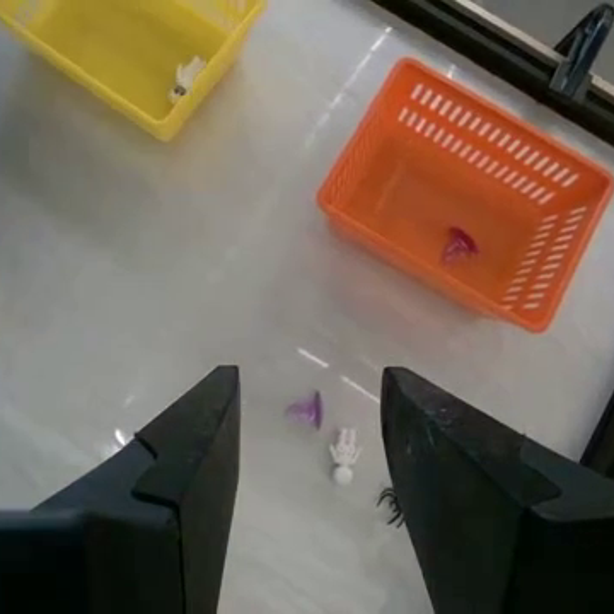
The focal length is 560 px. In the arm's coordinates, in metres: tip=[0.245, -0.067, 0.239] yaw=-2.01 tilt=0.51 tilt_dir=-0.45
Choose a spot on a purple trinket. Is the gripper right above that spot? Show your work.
Purple trinket: at (302, 410)
Where the gripper would land: (283, 391)
Offset right in the image ≈ 0.012 m
Offset up in the image ≈ -0.012 m
Image right, in the arm's axes = (cos(yaw), sin(yaw)) = (cos(-2.01), sin(-2.01)) = (-0.425, -0.905)
Image up, in the arm's axes = (-sin(yaw), cos(yaw)) = (0.905, -0.425)
Move = offset right × image right + offset up × image up = 0.012 × (-0.425, -0.905) + (-0.012) × (0.905, -0.425) = (-0.016, -0.006) m
New position = tip + move = (0.245, -0.067) + (-0.016, -0.006) = (0.229, -0.073) m
Distance to move = √((-0.016)² + (-0.006)²) = 0.017 m
Lined up (within 0.02 m)? 0.017 < 0.02, so yes
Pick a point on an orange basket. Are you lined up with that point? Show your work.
Orange basket: at (469, 188)
Where the gripper would land: (283, 391)
Offset right in the image ≈ 0.129 m
Offset up in the image ≈ 0.139 m
Image right, in the arm's axes = (cos(yaw), sin(yaw)) = (cos(-2.01), sin(-2.01)) = (-0.425, -0.905)
Image up, in the arm's axes = (-sin(yaw), cos(yaw)) = (0.905, -0.425)
Move = offset right × image right + offset up × image up = 0.129 × (-0.425, -0.905) + 0.139 × (0.905, -0.425) = (0.071, -0.176) m
New position = tip + move = (0.245, -0.067) + (0.071, -0.176) = (0.316, -0.243) m
Distance to move = √(0.071² + (-0.176)²) = 0.190 m
Lined up (within 0.02 m)? 0.190 ≥ 0.02, so no
